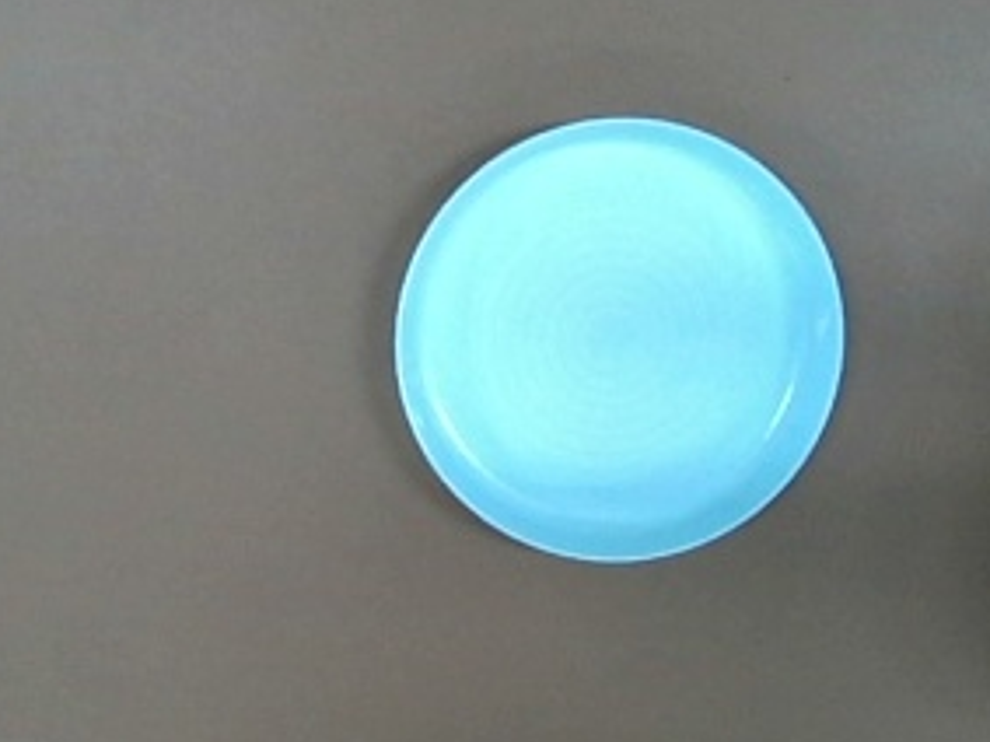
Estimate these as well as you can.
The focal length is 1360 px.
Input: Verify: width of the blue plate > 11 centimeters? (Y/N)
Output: Y
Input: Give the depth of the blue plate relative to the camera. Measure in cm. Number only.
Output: 57.2
